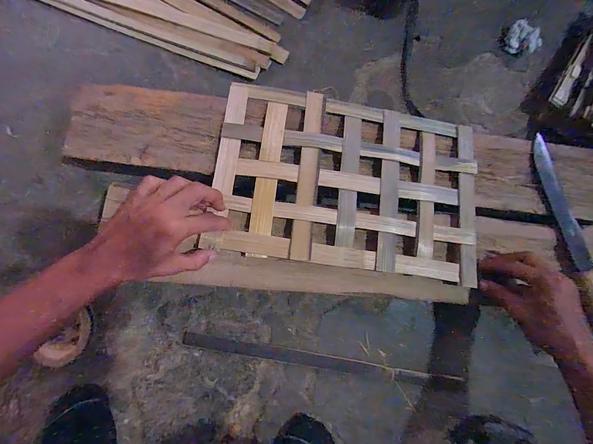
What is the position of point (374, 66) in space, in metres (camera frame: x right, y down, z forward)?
(0.127, -0.254, 0.464)

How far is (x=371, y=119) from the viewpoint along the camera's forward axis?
400mm

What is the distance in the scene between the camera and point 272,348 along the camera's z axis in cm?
40.6

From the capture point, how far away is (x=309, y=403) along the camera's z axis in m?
0.400

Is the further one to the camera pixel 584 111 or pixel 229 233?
pixel 584 111

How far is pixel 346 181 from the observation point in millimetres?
379

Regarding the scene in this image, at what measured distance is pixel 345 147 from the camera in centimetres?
38.5

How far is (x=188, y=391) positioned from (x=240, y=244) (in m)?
0.221

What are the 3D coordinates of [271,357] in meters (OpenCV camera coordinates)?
(-0.036, 0.193, 0.405)

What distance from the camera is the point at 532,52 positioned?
47.1 cm

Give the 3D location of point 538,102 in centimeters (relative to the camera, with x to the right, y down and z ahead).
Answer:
(39.9, -19.8, 46.9)

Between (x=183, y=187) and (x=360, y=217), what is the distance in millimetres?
216

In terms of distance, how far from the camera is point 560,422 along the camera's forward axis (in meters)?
0.362

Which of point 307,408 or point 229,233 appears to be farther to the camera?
point 307,408

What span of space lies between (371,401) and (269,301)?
0.209 meters

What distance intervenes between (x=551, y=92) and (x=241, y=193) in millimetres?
524

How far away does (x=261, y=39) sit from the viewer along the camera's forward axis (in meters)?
0.459

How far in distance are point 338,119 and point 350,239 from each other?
168 millimetres

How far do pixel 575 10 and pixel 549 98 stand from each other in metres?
0.184

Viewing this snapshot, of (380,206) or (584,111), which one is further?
(584,111)

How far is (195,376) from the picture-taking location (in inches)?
15.37
